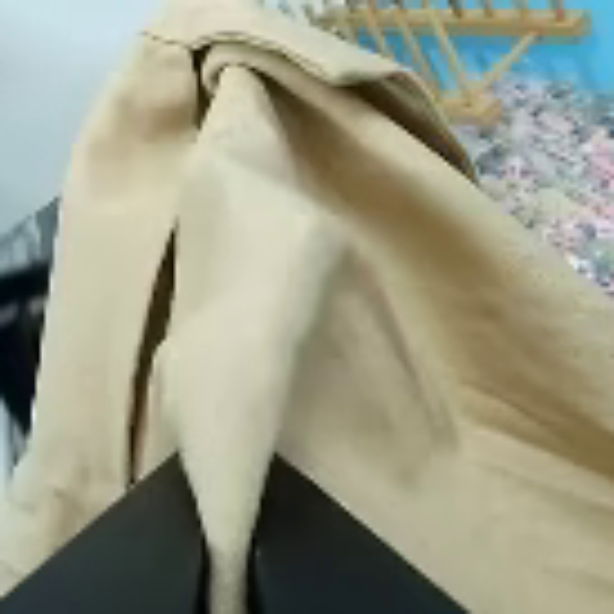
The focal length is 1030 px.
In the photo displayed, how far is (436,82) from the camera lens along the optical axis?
87.7 cm

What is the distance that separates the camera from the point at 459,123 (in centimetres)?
80.9

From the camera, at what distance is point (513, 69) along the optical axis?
2.720 feet

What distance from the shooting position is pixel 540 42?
844mm

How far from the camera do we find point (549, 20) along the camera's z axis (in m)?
0.86

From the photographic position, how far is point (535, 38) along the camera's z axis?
33.49 inches

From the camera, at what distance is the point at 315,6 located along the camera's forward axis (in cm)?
117.0
